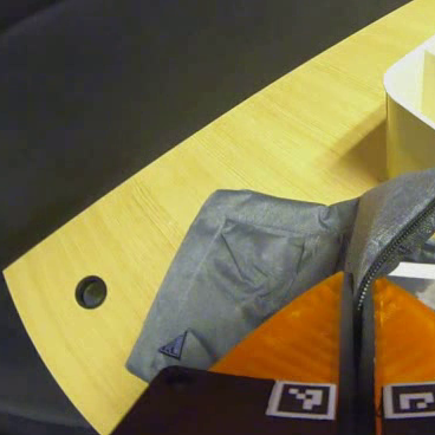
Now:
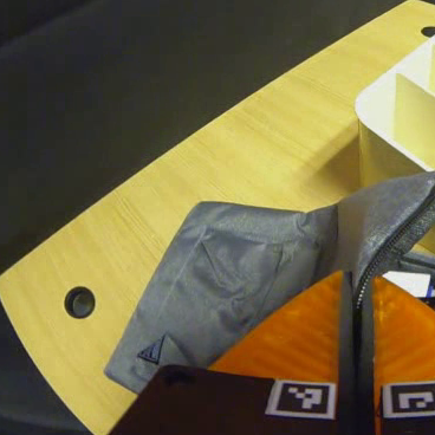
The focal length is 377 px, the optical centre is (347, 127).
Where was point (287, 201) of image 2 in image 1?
[312, 188]
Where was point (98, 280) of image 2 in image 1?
[112, 270]
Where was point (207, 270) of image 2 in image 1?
[228, 263]
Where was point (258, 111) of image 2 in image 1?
[281, 98]
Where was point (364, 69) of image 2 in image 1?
[387, 57]
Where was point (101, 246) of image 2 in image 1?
[115, 234]
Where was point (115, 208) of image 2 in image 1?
[132, 195]
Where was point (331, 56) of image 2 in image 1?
[354, 44]
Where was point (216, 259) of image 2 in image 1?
[238, 252]
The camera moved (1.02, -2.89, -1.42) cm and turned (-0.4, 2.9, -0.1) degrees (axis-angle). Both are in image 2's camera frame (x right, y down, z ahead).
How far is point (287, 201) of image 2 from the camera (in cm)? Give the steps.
In image 1: (312, 188)
Lens distortion: too large to triangulate
Estimated depth ≈ 50.9 cm
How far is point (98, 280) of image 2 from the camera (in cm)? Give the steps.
In image 1: (112, 270)
Lens distortion: too large to triangulate
Estimated depth ≈ 39.8 cm
